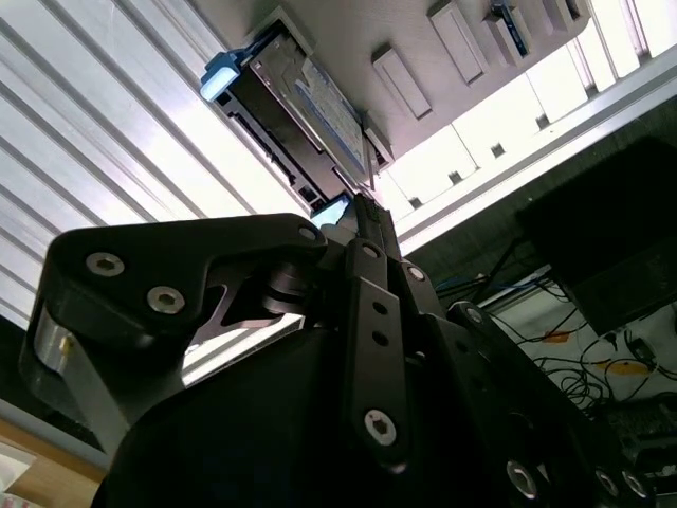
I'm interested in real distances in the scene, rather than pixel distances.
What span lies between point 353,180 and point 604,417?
193.4cm

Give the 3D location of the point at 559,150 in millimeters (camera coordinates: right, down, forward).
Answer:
(183, -82, 343)

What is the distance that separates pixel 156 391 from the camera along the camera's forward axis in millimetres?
73

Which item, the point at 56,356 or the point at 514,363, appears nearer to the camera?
the point at 56,356

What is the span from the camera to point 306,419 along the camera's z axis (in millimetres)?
70

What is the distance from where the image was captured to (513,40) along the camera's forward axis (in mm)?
271

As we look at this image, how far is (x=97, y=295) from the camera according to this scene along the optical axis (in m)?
0.072

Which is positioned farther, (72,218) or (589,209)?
(589,209)

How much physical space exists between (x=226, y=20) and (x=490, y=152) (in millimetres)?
225

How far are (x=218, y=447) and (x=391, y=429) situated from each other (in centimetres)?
2.7

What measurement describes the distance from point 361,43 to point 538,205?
1135 millimetres

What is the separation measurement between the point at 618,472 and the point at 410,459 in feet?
0.141

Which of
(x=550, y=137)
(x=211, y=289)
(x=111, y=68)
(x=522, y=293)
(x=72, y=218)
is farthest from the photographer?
(x=522, y=293)

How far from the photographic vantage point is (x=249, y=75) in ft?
0.543

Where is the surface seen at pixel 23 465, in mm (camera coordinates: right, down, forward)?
(-502, 343, 664)

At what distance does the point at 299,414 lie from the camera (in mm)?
71

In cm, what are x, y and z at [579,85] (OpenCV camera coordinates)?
(18.4, -12.6, 31.5)

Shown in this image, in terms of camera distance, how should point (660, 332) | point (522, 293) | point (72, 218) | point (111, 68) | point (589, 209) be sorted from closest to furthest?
1. point (111, 68)
2. point (72, 218)
3. point (589, 209)
4. point (522, 293)
5. point (660, 332)

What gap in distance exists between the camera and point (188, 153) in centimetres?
34.4

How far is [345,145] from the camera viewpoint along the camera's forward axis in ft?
0.727

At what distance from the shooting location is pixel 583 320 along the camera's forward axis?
1377mm

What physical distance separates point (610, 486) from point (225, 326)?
90mm

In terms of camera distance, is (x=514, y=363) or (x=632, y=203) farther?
(x=632, y=203)
